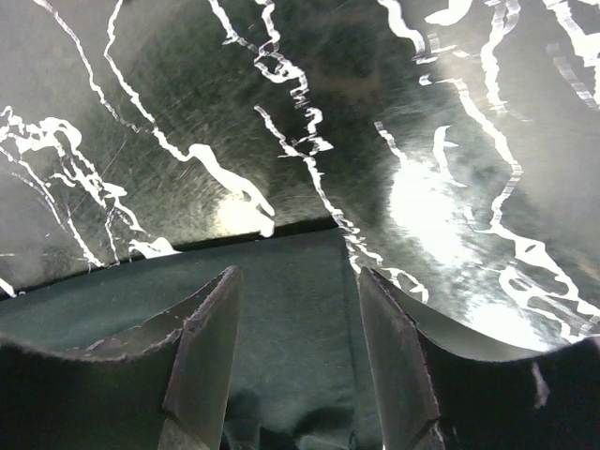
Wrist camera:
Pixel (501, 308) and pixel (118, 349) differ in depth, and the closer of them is pixel (118, 349).
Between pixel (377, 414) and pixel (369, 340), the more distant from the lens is pixel (377, 414).
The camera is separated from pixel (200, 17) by 13.5 centimeters.
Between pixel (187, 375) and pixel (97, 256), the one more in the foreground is pixel (187, 375).
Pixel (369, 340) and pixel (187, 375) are 7.1 centimeters apart.
